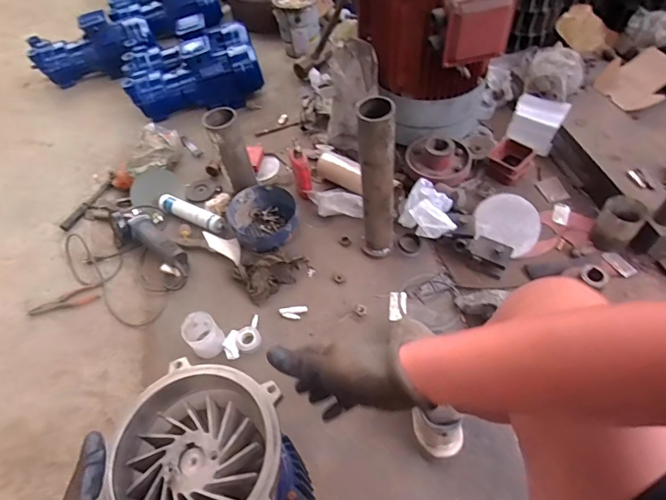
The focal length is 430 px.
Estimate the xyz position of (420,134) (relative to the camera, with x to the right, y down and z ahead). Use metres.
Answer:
(0.274, -0.361, 1.361)

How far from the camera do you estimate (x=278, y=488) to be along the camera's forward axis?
57.1cm

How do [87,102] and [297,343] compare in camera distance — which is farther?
[87,102]

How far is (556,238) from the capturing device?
47.60 inches

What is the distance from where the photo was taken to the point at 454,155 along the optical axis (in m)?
1.301

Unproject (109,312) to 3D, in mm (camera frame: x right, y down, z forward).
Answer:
(-609, 171, 1188)

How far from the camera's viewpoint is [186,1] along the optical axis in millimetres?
2034

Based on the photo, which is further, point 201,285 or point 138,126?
point 138,126

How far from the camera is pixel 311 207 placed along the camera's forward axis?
133.6cm

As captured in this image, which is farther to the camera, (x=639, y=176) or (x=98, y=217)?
(x=98, y=217)

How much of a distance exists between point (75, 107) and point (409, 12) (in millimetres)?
1494

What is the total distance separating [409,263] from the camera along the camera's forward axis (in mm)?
1178

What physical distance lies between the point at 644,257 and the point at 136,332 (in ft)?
4.438

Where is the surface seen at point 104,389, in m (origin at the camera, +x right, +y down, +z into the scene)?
(-0.557, 0.339, 1.060)

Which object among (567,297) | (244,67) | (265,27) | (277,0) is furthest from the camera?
(265,27)

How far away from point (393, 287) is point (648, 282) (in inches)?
25.52

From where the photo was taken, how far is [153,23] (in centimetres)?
206.1

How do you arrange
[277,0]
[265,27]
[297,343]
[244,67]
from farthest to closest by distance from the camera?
[265,27] > [277,0] > [244,67] > [297,343]

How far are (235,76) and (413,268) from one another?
102.6 cm

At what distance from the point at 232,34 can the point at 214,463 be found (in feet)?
5.593

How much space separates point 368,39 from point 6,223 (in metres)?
1.321

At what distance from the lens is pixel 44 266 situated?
1297 mm

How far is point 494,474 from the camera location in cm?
86.5
